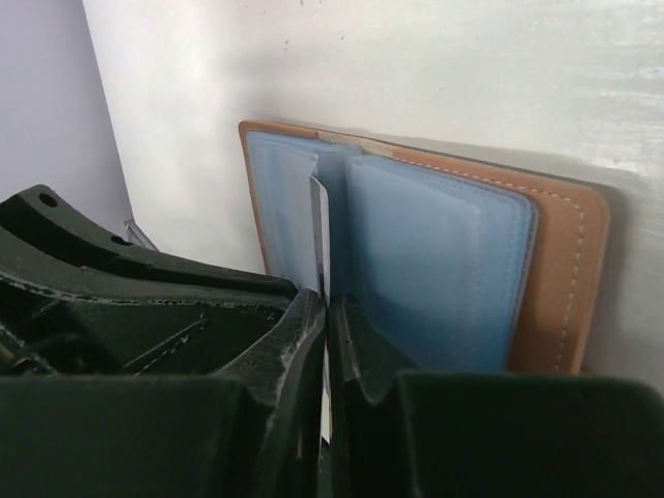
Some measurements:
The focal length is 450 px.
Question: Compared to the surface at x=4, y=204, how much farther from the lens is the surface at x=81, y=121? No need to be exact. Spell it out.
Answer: Thirty-nine centimetres

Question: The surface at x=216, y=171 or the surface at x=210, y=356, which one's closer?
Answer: The surface at x=210, y=356

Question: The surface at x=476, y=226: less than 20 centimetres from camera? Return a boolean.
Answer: True

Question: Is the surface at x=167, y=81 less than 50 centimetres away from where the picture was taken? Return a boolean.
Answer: True

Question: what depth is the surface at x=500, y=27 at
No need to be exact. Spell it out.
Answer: Nine centimetres

